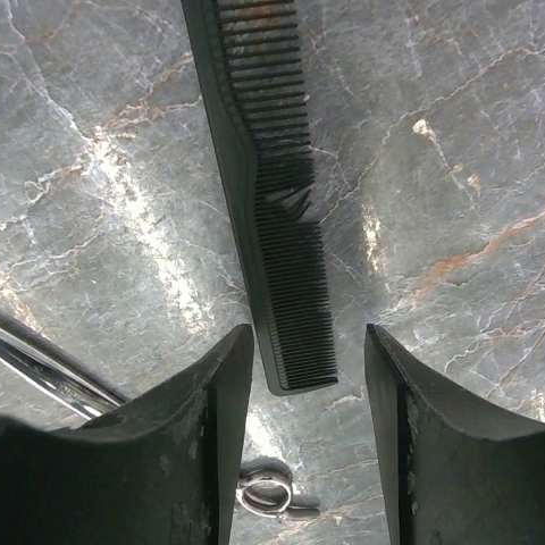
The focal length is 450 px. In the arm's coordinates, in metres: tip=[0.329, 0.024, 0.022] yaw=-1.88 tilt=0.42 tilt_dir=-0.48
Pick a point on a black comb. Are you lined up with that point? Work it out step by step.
Black comb: at (244, 42)
Where the gripper would land: (306, 317)
Gap right in the image ≈ -0.016 m
Gap up in the image ≈ 0.088 m
Image right, in the arm's axes = (cos(yaw), sin(yaw)) = (cos(-1.88), sin(-1.88)) = (-0.304, -0.953)
Image up, in the arm's axes = (-sin(yaw), cos(yaw)) = (0.953, -0.304)
Move = gap right × image right + gap up × image up = -0.016 × (-0.304, -0.953) + 0.088 × (0.953, -0.304) = (0.089, -0.012) m
New position = tip + move = (0.329, 0.024) + (0.089, -0.012) = (0.418, 0.012) m
Distance to move = √(0.089² + (-0.012)²) = 0.090 m
Lined up (within 0.02 m)? 0.090 ≥ 0.02, so no
